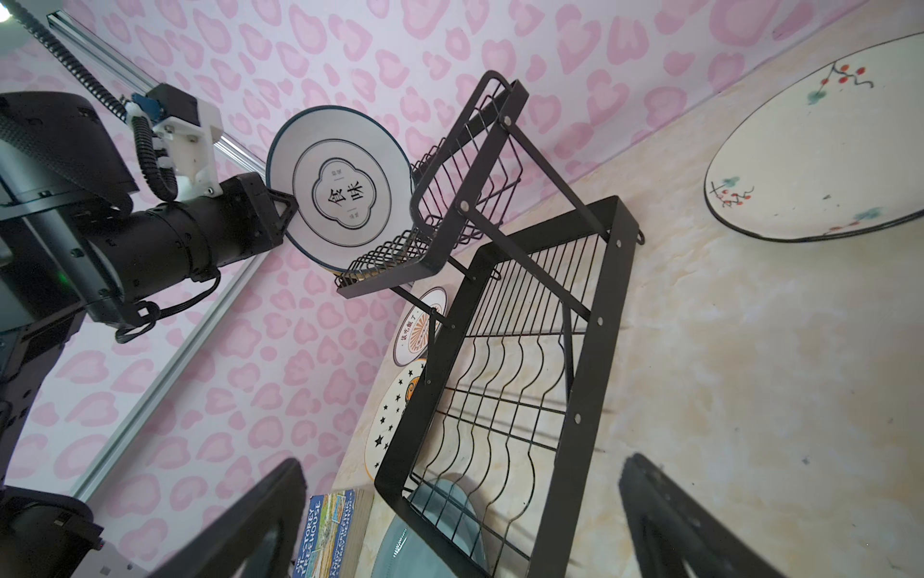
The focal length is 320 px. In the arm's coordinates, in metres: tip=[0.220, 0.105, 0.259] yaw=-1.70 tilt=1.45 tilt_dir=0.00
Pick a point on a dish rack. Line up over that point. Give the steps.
Dish rack: at (498, 424)
Where the gripper would land: below the picture
Gap right in the picture ≈ -0.185 m
Gap up in the picture ≈ 0.202 m
Picture right, in the arm's axes = (cos(yaw), sin(yaw)) = (cos(-1.70), sin(-1.70)) = (-0.129, -0.992)
Picture up, in the arm's axes = (-sin(yaw), cos(yaw)) = (0.992, -0.129)
Move = gap right · picture right + gap up · picture up = -0.185 · (-0.129, -0.992) + 0.202 · (0.992, -0.129) = (0.224, 0.157) m
Goal = tip + move = (0.220, 0.105) + (0.224, 0.157) = (0.444, 0.262) m
Length of the move = √(0.224² + 0.157²) = 0.274 m
Lined up already (within 0.02 m)? 0.274 ≥ 0.02, so no
